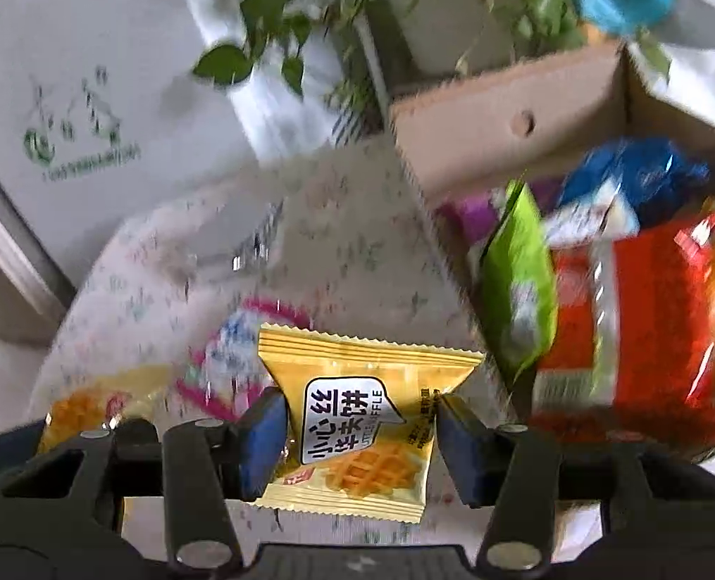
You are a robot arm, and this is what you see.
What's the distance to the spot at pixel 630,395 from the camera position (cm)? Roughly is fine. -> 17 centimeters.
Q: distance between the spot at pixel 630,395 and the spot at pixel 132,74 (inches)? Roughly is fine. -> 21 inches.
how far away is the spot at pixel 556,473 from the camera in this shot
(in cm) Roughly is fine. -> 8 centimeters.
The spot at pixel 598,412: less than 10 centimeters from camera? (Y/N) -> N.
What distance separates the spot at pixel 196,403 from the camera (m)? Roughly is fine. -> 0.31 meters.
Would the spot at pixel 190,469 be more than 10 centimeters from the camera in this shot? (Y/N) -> N.
